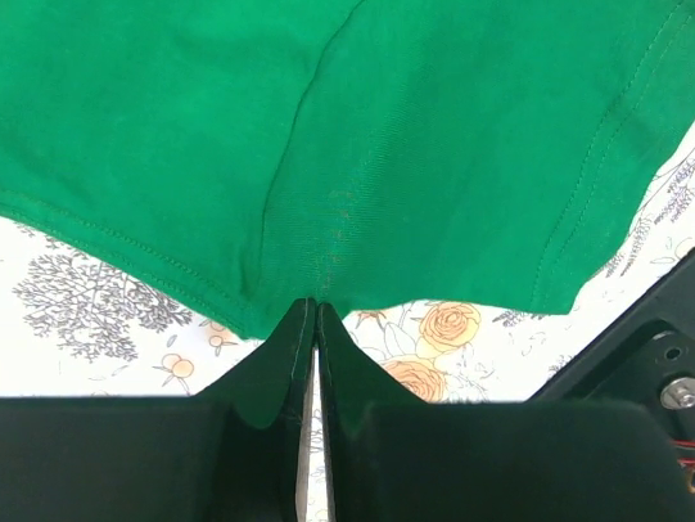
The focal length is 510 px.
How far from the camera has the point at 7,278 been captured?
19.9 centimetres

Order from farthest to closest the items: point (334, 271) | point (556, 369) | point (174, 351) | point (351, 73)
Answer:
point (556, 369)
point (174, 351)
point (334, 271)
point (351, 73)

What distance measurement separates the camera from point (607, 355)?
0.802 ft

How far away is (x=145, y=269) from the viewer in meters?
0.194

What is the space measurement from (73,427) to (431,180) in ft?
0.561

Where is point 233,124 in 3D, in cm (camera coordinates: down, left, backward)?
(-4.8, 4.0, -17.3)

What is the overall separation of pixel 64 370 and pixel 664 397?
286mm

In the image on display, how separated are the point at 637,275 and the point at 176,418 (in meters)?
0.235

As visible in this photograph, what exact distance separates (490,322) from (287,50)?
0.143 metres

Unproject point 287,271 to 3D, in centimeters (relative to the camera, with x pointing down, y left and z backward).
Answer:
(0.4, 2.3, -19.3)

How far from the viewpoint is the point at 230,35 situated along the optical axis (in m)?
0.161

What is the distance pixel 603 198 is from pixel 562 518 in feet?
0.646

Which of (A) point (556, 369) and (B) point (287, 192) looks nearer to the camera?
(B) point (287, 192)

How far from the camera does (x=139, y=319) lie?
213 millimetres

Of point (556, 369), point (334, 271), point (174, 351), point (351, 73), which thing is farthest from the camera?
point (556, 369)

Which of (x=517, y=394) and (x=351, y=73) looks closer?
(x=351, y=73)

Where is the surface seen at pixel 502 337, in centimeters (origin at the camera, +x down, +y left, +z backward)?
(3.5, -7.0, -23.3)

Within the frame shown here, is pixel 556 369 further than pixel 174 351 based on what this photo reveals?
Yes

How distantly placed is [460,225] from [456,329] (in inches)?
2.06

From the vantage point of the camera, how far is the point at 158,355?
0.730 feet

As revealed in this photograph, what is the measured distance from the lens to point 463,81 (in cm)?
17.7

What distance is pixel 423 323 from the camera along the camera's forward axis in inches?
8.89

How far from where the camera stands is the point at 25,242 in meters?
0.192
